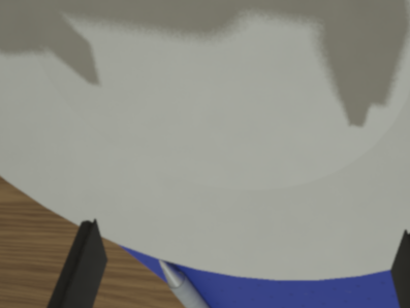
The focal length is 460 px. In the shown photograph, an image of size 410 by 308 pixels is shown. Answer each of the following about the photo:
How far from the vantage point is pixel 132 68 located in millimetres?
177

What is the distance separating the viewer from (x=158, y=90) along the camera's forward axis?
0.182m

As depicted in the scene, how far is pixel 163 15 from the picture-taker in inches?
6.15

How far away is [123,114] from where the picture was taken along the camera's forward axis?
0.197 metres

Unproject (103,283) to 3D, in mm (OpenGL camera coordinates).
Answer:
(-74, -94, -339)

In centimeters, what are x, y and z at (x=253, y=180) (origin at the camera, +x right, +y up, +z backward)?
(2.2, -1.2, -20.6)

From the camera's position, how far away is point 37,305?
1.327 ft

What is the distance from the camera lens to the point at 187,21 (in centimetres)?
15.5

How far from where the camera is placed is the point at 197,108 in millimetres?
183

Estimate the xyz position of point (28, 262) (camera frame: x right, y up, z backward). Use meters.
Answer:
(-0.128, -0.079, -0.345)

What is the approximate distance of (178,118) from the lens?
19.0 centimetres

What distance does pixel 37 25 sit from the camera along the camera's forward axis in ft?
0.571
